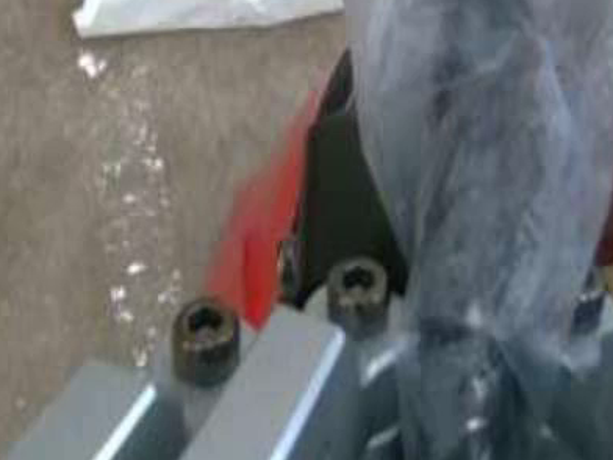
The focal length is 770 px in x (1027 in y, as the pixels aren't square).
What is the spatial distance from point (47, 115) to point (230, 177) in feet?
0.394

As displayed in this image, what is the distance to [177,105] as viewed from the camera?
20.36 inches

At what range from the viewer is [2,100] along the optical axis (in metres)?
0.489

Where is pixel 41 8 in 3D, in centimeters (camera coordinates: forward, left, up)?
(50.6, 17.6, 11.0)

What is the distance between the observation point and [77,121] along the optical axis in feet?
1.635

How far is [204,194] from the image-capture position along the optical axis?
510 mm

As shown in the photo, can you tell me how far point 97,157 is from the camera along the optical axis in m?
0.498

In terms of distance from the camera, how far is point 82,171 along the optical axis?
0.494 metres

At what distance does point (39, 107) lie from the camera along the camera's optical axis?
49.4 centimetres

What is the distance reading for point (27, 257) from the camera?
477 mm

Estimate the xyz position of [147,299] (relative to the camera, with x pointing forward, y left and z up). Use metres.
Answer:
(0.489, 0.099, -0.031)

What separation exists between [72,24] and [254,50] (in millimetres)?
122

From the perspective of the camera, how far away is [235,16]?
0.524 meters

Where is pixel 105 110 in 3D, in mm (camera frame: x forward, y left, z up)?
(504, 131, 59)
